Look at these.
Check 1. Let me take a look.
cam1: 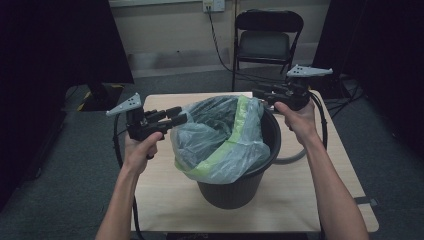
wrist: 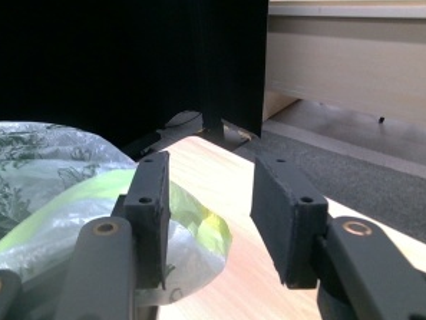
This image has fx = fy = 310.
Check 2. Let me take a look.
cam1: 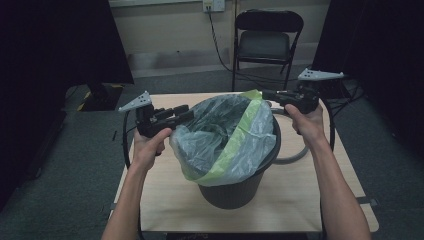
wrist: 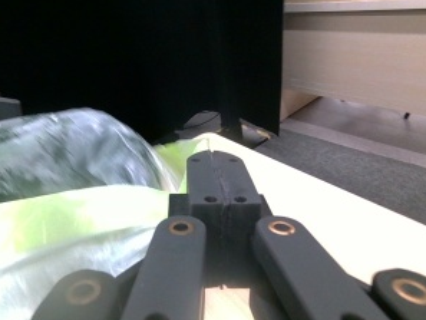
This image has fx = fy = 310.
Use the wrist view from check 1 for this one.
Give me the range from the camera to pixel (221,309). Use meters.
0.36 m
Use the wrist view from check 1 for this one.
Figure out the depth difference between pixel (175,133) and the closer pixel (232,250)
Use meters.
1.53 m
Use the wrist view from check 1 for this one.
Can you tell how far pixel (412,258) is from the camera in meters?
0.40 m
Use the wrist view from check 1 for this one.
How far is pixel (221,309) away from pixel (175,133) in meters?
1.66 m
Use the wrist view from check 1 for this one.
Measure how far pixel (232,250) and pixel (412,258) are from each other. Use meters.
0.22 m
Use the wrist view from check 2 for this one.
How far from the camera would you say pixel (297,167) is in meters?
1.65 m
